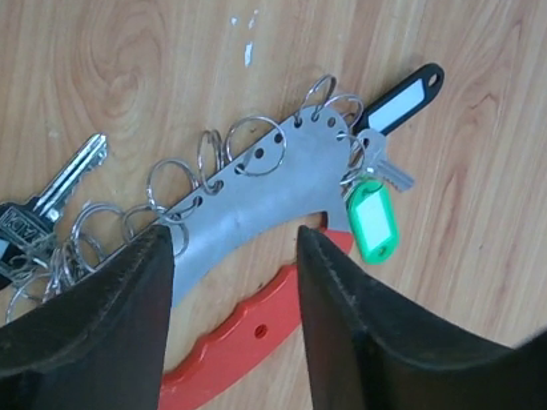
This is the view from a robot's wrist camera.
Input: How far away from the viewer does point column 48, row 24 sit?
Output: 16.1 cm
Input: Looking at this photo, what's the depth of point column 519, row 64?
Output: 31.1 cm
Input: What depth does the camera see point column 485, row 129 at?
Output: 31.0 cm
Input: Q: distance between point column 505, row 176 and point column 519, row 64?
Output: 6.4 cm
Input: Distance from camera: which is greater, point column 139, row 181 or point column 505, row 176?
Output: Point column 505, row 176
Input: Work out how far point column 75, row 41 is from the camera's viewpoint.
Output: 16.7 cm
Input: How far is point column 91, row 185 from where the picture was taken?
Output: 18.5 cm
